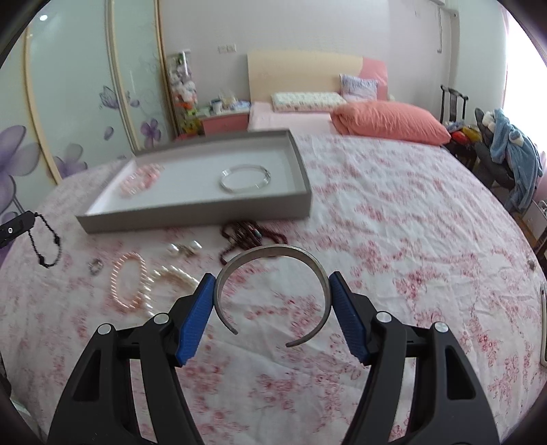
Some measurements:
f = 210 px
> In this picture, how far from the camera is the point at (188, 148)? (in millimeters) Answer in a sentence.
Along the camera's viewing axis, the point at (188, 148) is 361 millimeters out.
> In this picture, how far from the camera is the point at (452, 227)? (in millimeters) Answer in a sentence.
Along the camera's viewing axis, the point at (452, 227) is 200 millimeters out.
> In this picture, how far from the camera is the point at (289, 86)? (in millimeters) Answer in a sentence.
Along the camera's viewing axis, the point at (289, 86) is 1791 millimeters out.
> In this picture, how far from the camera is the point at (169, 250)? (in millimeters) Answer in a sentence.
Along the camera's viewing axis, the point at (169, 250) is 192 millimeters out.
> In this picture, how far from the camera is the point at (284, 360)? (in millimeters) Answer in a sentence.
Along the camera's viewing axis, the point at (284, 360) is 123 millimeters out.
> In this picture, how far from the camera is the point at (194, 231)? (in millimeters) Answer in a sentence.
Along the camera's viewing axis, the point at (194, 231) is 220 millimeters out.
